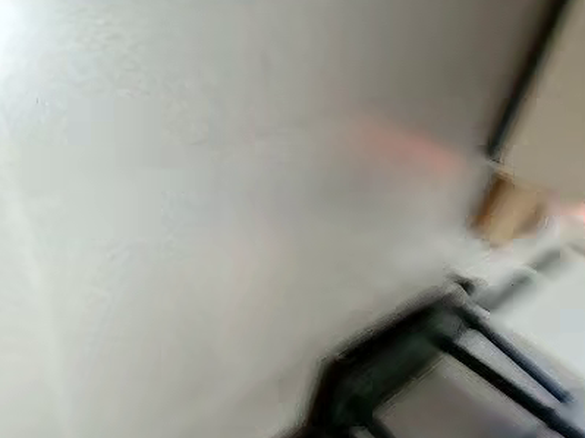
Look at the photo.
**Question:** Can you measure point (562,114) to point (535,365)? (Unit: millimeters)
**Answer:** 889 millimeters

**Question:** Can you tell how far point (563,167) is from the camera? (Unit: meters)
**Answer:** 1.07 meters

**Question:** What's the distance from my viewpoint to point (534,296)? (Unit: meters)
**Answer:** 1.83 meters

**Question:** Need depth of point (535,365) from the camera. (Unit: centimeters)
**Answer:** 154 centimeters

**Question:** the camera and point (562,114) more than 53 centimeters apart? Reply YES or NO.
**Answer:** YES

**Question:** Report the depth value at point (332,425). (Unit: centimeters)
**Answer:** 118 centimeters

